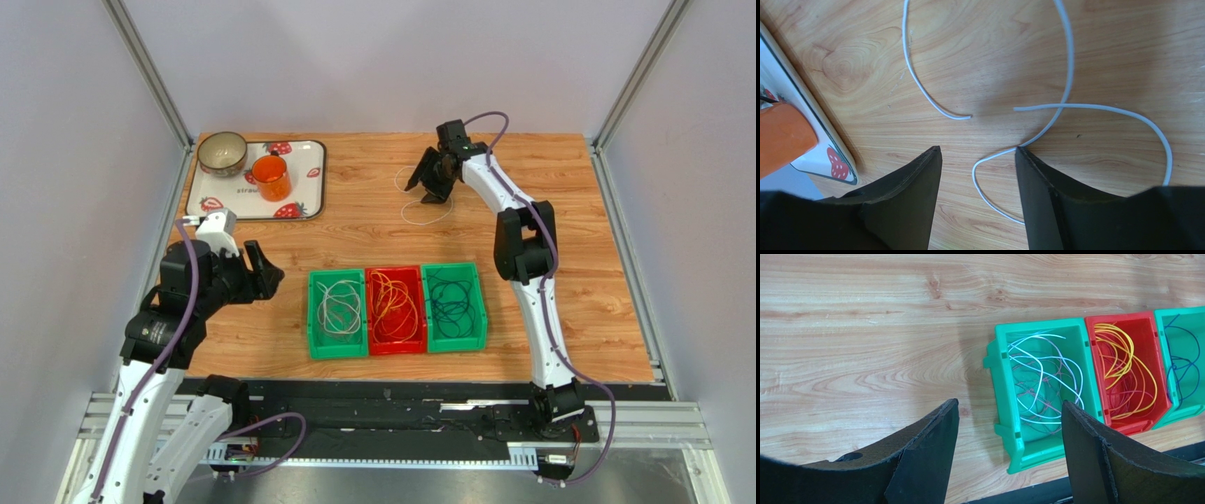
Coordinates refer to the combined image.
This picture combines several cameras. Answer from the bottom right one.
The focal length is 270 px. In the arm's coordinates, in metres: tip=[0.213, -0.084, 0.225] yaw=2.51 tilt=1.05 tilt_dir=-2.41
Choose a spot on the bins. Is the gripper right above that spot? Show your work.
Bins: at (1040, 446)
Going straight down, the gripper lands at: (952, 408)
Error right in the image ~ 0.114 m
Error up in the image ~ -0.051 m
Image right, in the arm's axes = (cos(yaw), sin(yaw)) = (cos(2.51), sin(2.51)) = (-0.807, 0.590)
Image up, in the arm's axes = (-sin(yaw), cos(yaw)) = (-0.590, -0.807)
Move = error right * image right + error up * image up = 0.114 * (-0.807, 0.590) + (-0.051) * (-0.590, -0.807) = (-0.062, 0.108) m
Goal = tip + move = (0.213, -0.084) + (-0.062, 0.108) = (0.151, 0.024) m
Distance to move = sqrt((-0.062)**2 + 0.108**2) = 0.125 m
Lined up (within 0.02 m)? 0.125 >= 0.02, so no
